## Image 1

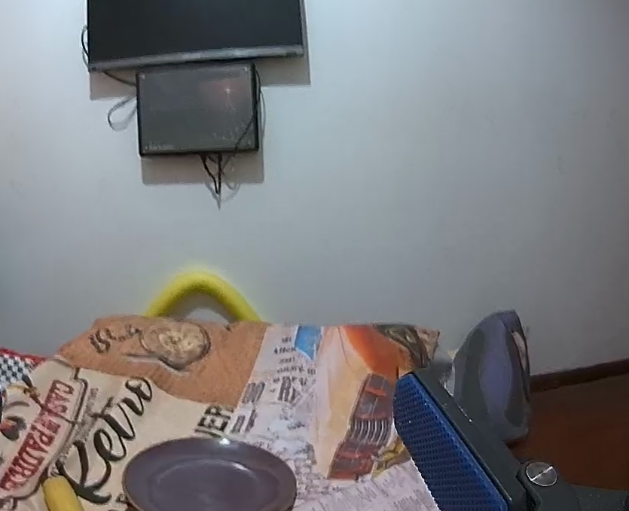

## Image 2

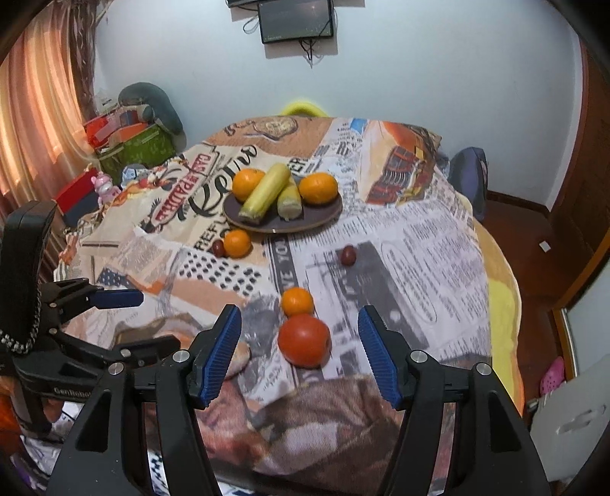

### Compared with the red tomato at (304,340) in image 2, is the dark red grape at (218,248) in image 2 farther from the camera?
yes

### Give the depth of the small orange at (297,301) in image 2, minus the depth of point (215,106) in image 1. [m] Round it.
-1.2 m

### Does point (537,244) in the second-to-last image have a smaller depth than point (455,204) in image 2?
no

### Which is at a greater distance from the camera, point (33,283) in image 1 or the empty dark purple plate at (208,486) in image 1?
point (33,283) in image 1

